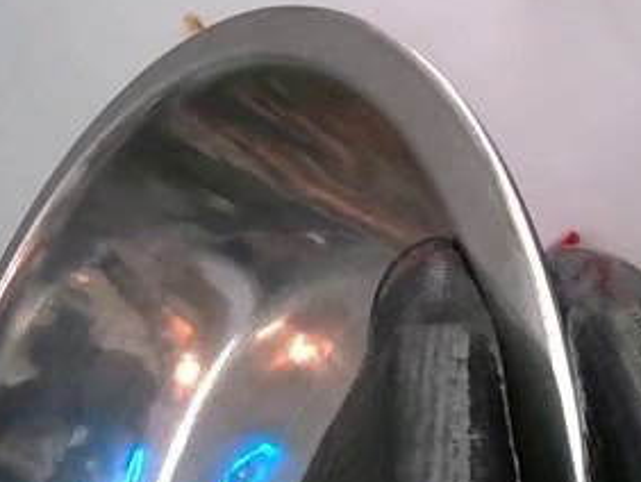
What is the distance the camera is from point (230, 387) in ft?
0.626

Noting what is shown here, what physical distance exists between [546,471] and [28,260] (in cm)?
14.6

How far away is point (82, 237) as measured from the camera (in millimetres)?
190

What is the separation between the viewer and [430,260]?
8.6 cm

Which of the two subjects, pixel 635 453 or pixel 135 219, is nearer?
pixel 635 453

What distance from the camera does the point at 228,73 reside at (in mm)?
143

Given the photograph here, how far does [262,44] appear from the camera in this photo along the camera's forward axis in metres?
0.134

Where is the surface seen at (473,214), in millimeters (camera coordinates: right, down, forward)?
(15, -2, 87)

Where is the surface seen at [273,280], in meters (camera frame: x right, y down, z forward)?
(-0.009, 0.008, 0.180)

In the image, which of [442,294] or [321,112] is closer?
[442,294]

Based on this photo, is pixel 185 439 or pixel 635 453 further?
pixel 185 439

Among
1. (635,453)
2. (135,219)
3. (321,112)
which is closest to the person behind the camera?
(635,453)

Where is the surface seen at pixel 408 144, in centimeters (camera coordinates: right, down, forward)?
(1.0, -1.1, 10.0)

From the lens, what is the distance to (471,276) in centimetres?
8.4

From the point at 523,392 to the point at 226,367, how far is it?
0.126 m

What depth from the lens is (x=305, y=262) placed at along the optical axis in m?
0.172

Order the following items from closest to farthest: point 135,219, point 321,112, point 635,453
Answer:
point 635,453 → point 321,112 → point 135,219

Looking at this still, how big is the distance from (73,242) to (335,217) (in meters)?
0.063

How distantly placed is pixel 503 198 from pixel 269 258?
9.7 centimetres

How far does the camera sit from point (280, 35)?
130mm

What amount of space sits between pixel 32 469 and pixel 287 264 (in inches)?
2.84

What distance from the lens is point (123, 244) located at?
19.0cm
